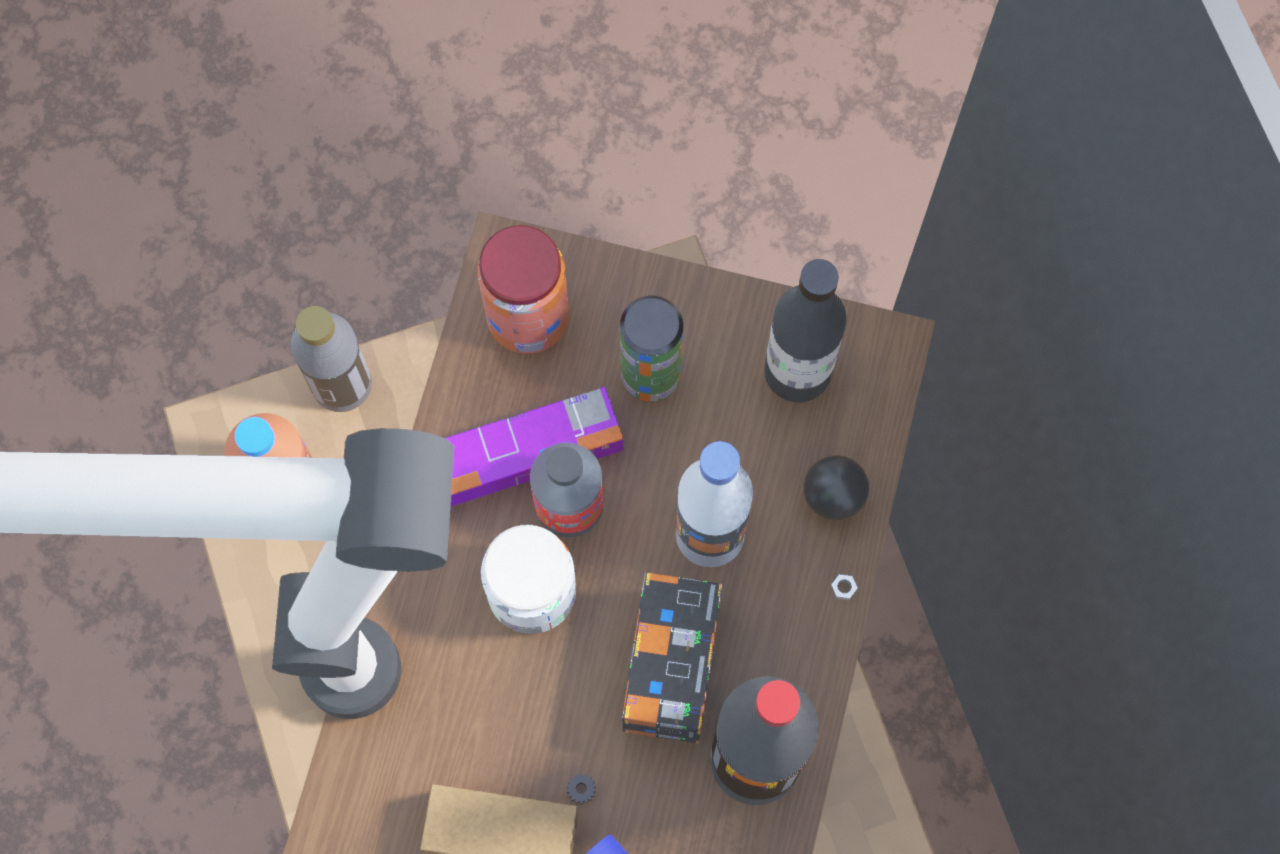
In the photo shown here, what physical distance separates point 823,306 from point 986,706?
1.030 metres

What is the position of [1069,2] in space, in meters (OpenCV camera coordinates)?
(0.312, -0.308, 1.475)

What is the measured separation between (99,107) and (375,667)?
1.472 meters

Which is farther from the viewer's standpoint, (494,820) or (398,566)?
(494,820)

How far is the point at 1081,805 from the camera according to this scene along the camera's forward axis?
2202 millimetres

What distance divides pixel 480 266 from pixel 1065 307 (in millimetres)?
493

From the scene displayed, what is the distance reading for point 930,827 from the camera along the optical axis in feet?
8.520

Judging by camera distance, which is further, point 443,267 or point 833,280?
point 443,267

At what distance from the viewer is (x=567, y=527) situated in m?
1.730

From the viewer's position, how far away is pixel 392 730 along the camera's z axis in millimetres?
1715

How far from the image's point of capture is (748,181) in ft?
9.377

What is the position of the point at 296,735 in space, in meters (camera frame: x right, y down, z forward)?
(-0.290, 0.261, 1.714)

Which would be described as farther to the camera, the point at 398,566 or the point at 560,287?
the point at 560,287

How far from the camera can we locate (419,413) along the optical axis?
1796mm

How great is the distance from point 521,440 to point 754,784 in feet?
1.226

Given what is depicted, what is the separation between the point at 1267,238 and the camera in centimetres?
127.9

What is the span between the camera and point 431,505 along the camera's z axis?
1.153m
